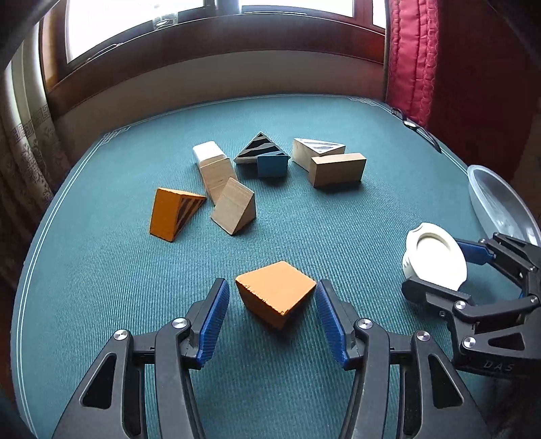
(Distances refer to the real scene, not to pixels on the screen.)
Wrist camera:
The point at (287, 225) lies at a distance from the point at (132, 243) of about 13.9 cm.
The vector from the point at (219, 319) to the point at (141, 143) has a length of 33.8 cm.
The distance from the camera to the point at (287, 225) comes out to 16.8 cm.
By my estimate, the point at (232, 137) is 27.2 cm from the camera.
The distance from the camera to the point at (417, 136) comes out to 31.0 cm.
The range from the camera to the point at (132, 243) is 15.6 cm.
As for the point at (141, 143) and the point at (324, 157), the farther away is the point at (141, 143).
Seen from the camera, the point at (219, 319) lies at a depth of 9.9 cm.
